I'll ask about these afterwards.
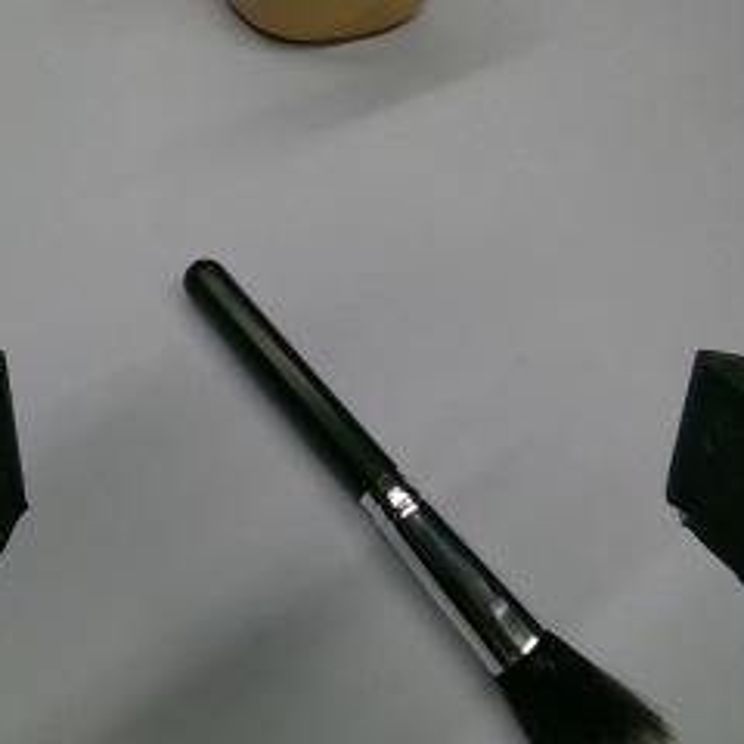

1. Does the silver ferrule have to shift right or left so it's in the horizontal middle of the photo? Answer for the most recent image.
left
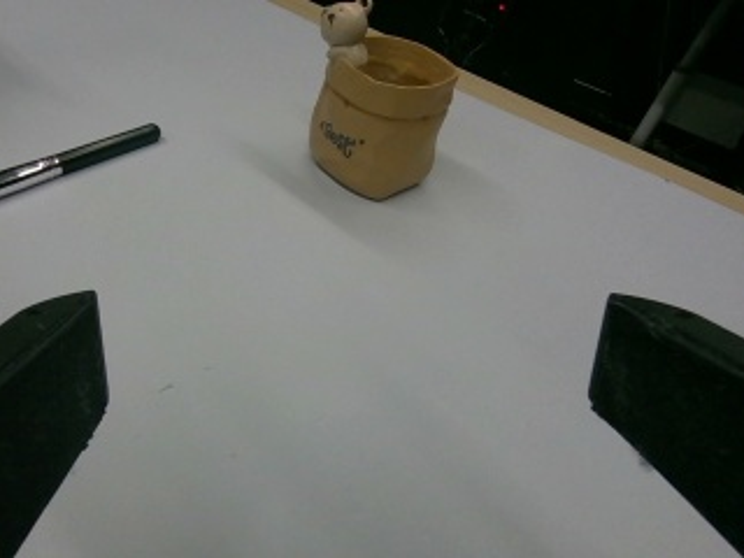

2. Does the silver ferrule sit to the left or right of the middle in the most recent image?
left
